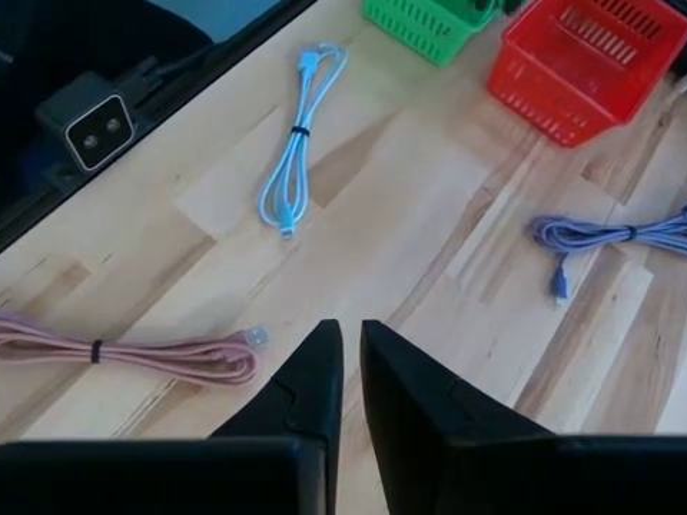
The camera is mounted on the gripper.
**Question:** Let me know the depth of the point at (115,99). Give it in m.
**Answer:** 0.279 meters

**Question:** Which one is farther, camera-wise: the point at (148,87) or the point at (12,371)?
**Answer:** The point at (148,87)

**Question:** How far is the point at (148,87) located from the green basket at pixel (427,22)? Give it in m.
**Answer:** 0.225 meters

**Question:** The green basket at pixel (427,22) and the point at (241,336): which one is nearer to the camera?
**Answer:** The point at (241,336)

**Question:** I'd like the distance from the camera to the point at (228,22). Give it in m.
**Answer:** 0.400 meters

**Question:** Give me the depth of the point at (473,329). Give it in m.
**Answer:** 0.326 meters

